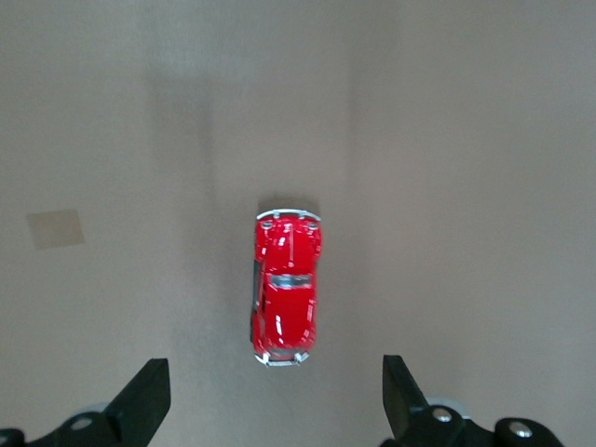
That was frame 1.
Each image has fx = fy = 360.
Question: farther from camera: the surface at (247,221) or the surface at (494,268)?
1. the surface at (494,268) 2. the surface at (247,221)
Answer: 1

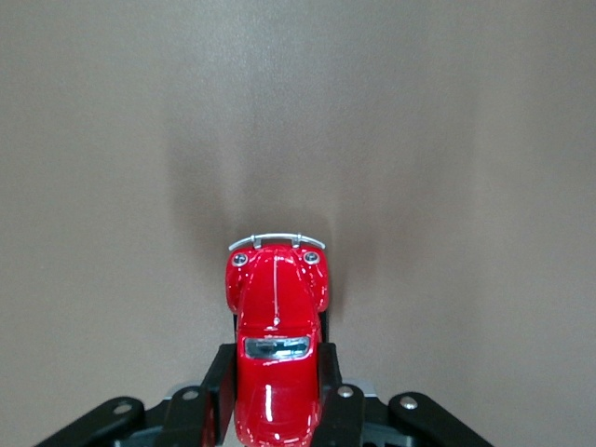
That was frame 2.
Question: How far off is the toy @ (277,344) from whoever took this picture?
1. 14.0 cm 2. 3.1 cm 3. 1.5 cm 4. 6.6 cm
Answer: 1

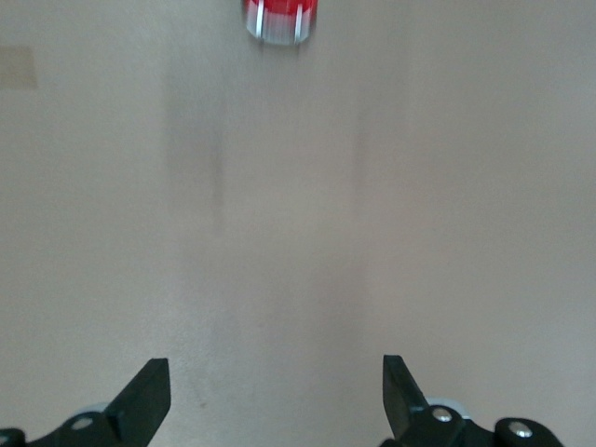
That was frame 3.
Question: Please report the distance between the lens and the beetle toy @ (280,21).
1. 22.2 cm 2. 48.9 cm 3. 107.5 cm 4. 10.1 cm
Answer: 1

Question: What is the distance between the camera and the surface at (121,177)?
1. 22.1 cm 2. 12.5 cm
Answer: 1

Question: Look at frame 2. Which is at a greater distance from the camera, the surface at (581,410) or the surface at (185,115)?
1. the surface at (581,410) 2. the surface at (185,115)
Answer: 1

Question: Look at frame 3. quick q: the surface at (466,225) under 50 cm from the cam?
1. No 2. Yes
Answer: 2

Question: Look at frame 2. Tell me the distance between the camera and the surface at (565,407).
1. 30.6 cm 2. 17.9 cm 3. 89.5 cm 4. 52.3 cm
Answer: 2

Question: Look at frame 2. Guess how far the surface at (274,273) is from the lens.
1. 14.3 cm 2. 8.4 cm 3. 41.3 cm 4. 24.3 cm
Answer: 1

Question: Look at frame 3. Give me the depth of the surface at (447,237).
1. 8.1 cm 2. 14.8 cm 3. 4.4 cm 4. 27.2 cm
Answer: 4

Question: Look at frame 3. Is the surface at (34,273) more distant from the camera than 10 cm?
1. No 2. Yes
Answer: 2

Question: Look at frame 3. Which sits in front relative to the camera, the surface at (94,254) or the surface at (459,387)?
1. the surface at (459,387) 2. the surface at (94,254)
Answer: 2

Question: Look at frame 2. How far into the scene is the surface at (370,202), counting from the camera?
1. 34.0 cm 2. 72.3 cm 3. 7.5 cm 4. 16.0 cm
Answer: 4

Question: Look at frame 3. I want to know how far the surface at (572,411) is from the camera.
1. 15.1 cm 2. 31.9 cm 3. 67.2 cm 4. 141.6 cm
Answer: 2

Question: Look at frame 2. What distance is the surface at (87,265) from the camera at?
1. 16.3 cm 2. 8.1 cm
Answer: 1

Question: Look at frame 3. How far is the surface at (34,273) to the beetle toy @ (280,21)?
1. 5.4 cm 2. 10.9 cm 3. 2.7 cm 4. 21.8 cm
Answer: 4

